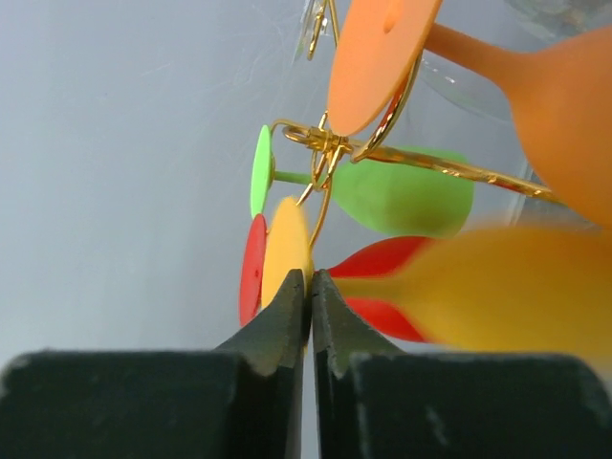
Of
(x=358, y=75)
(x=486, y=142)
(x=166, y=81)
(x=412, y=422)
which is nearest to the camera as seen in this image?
(x=412, y=422)

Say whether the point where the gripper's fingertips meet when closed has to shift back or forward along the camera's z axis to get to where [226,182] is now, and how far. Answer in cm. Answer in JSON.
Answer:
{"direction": "forward", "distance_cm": 36.6}

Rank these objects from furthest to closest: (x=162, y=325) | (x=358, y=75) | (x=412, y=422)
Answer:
1. (x=162, y=325)
2. (x=358, y=75)
3. (x=412, y=422)

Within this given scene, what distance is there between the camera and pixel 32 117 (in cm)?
45.7

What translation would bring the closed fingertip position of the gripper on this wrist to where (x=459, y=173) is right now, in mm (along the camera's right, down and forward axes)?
(102, -55, 127)

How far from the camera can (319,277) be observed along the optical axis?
0.435ft

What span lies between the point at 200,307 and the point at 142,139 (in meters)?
0.221

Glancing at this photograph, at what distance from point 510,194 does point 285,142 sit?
12.13 inches

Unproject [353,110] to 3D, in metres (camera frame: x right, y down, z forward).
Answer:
(0.015, -0.037, 0.129)

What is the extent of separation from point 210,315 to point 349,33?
0.455 m

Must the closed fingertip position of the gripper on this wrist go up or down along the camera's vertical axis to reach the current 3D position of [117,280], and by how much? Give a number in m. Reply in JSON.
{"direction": "down", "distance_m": 0.046}

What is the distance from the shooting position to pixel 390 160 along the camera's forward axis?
25.1 centimetres

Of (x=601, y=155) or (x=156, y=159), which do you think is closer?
(x=601, y=155)

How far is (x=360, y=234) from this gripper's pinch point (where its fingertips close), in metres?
0.424

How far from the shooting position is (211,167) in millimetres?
508

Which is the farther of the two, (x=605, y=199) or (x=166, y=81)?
(x=166, y=81)

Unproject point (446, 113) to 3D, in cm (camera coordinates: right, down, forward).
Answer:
(19.0, -15.7, 55.5)

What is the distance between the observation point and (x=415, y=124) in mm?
551

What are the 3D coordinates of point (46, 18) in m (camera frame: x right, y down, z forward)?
(-0.275, -0.224, 0.440)

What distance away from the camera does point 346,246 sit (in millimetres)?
567

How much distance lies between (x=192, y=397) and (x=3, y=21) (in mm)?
554

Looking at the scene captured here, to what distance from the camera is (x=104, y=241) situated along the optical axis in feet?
1.639

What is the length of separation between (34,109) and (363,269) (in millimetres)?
413

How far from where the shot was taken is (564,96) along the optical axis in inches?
5.58

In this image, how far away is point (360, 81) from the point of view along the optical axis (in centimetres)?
13.1

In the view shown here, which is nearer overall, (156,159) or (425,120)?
(156,159)

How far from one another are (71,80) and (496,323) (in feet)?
1.608
